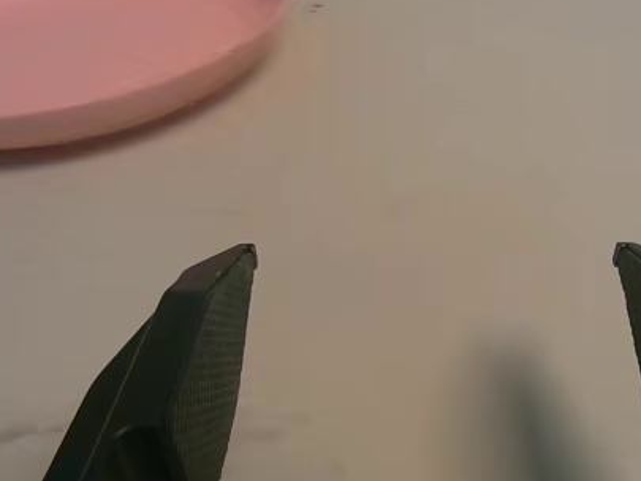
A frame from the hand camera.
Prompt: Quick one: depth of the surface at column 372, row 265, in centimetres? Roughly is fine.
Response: 18 cm

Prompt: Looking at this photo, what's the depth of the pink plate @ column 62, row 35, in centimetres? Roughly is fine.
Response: 29 cm

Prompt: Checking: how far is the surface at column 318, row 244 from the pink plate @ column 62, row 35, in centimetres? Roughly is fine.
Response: 18 cm

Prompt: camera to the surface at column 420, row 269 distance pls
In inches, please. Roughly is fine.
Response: 7 in

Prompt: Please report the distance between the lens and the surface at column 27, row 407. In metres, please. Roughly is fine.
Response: 0.15 m

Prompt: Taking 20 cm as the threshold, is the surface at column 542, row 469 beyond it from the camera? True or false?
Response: false

